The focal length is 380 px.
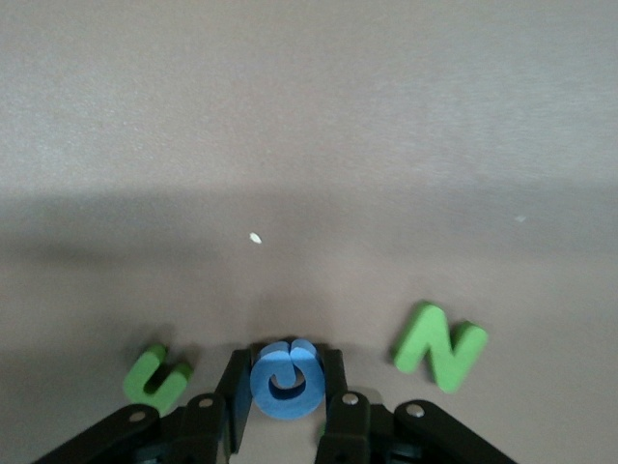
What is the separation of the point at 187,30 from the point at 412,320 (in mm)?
147

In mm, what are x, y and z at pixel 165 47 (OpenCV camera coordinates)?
(-57, -72, 144)

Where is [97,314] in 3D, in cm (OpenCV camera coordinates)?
(-9.3, 3.5, 16.1)

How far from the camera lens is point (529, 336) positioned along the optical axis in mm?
161

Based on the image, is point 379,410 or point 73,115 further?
point 73,115

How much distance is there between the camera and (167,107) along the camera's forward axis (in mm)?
148

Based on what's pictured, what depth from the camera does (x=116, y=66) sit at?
0.15m

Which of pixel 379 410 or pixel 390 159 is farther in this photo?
pixel 390 159

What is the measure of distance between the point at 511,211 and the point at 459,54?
0.216ft

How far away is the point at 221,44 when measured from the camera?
0.14 metres

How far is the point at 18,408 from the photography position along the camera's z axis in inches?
6.64

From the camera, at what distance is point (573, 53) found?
14.4 centimetres

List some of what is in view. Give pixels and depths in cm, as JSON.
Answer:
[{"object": "round blue letter", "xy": [291, 407], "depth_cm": 14.7}]

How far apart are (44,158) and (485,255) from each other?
0.19 meters

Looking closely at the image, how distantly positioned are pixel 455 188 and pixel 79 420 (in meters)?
0.20

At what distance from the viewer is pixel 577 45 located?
0.14 metres

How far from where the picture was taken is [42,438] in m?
0.17
